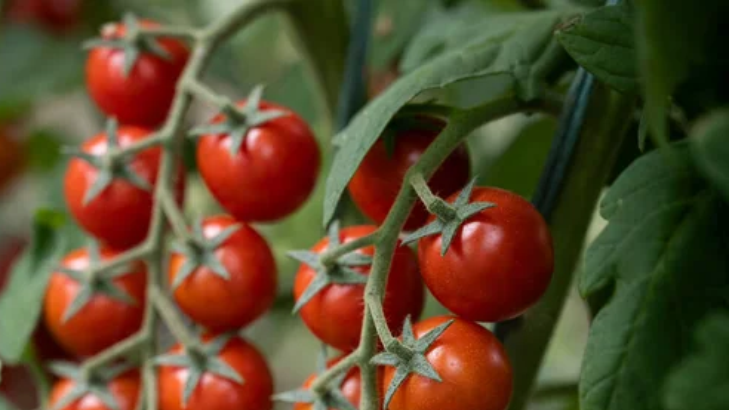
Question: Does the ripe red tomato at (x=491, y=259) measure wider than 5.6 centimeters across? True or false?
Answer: False.

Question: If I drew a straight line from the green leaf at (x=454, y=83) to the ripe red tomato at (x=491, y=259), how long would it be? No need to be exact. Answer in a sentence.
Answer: The distance separating the green leaf at (x=454, y=83) and the ripe red tomato at (x=491, y=259) is roughly 6 centimeters.

